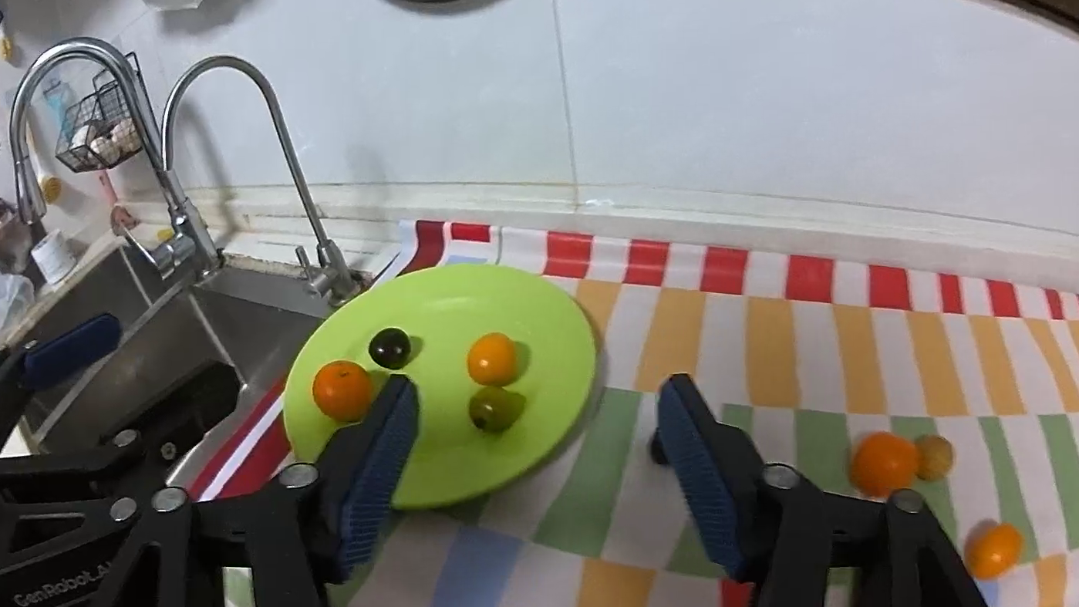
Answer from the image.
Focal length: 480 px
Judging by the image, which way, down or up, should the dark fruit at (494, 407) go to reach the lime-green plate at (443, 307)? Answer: Up
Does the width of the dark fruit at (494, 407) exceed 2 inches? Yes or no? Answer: No
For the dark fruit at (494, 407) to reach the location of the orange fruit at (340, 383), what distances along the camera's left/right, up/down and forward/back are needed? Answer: Left: 4.0 inches, then up: 0.2 inches, then forward: 0.5 inches
